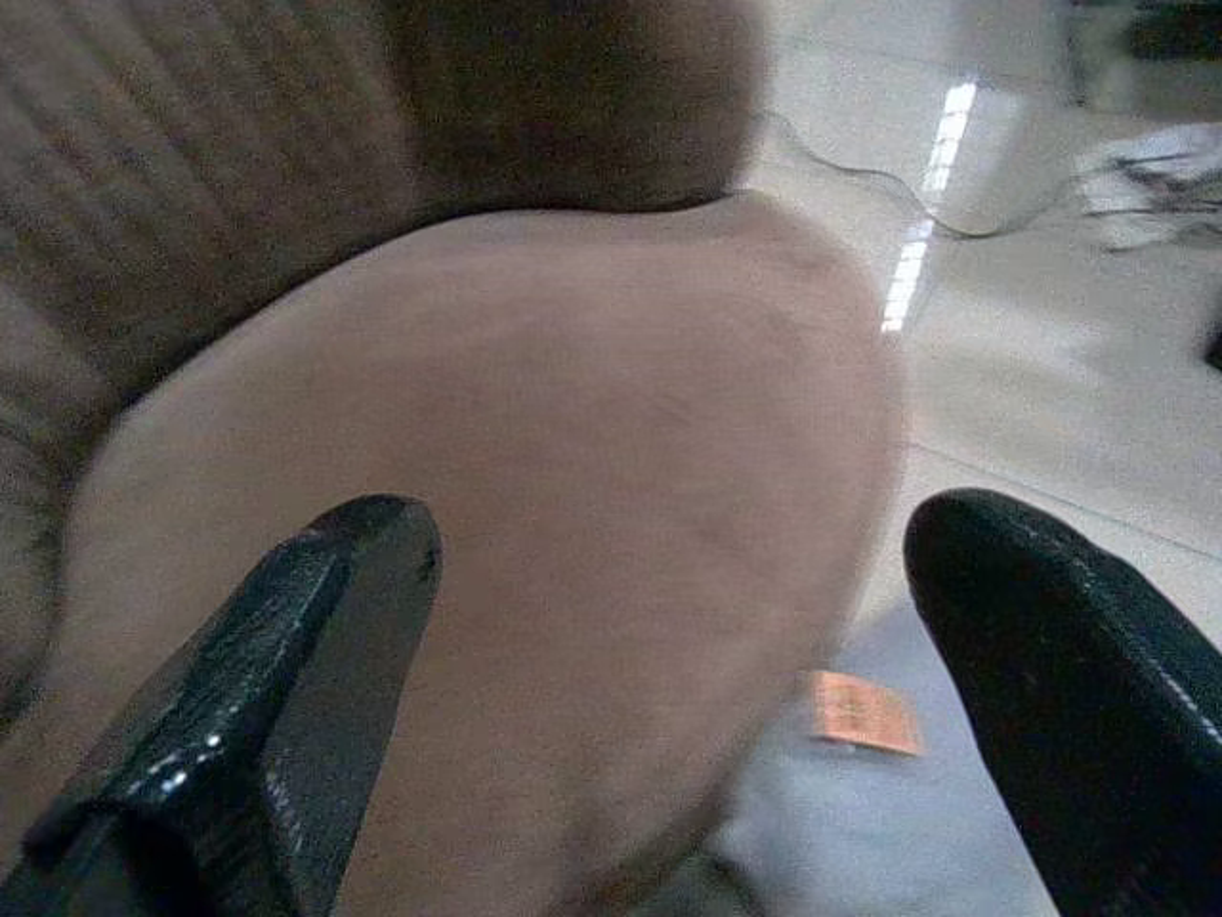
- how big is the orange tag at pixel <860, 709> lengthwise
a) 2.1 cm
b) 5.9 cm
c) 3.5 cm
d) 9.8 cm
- b
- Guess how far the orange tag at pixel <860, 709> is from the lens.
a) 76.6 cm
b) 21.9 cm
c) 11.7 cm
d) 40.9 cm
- d
